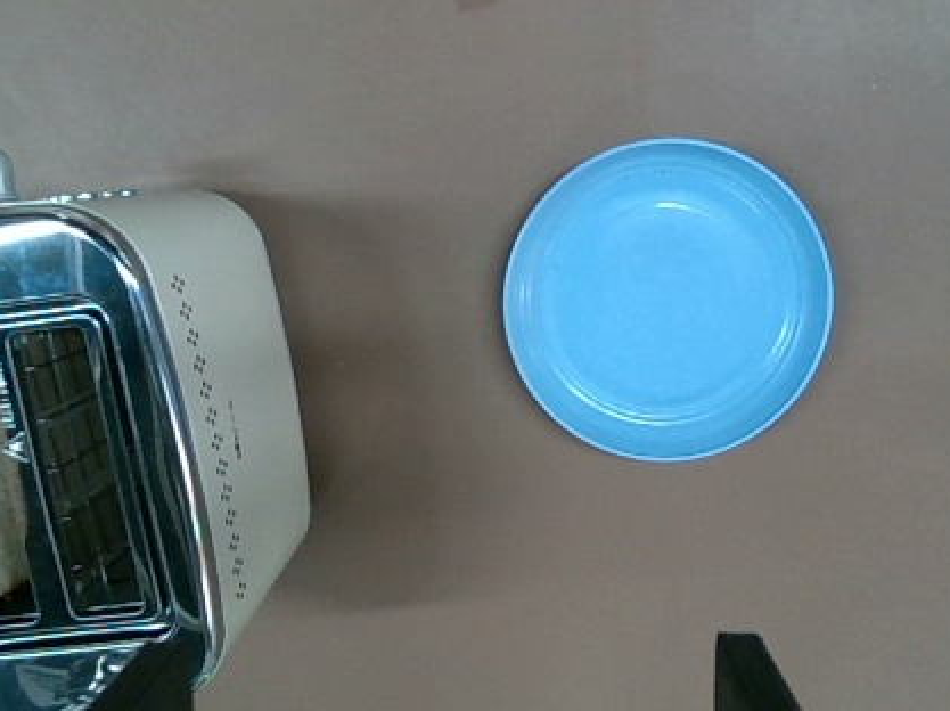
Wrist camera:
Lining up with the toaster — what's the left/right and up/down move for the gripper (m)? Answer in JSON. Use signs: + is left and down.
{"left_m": 0.166, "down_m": -0.044}
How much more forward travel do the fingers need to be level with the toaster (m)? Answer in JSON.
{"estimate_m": 0.226}
